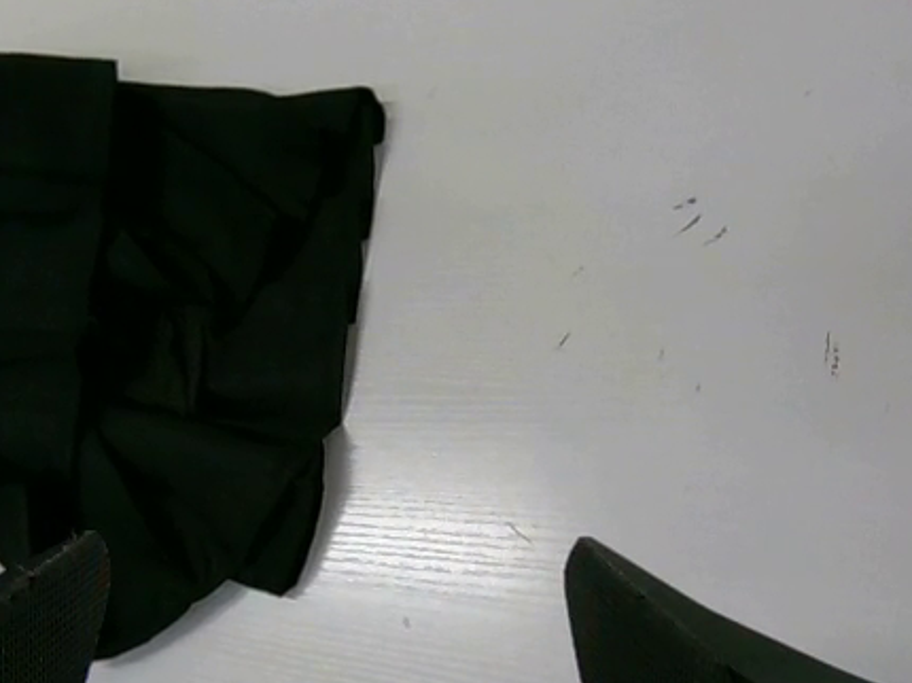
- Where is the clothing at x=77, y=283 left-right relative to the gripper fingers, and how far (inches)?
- left 6.3 in
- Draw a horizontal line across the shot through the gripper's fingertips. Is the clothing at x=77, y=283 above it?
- yes
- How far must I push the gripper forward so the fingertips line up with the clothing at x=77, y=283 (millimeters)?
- 289 mm
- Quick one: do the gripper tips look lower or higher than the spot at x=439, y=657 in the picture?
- higher
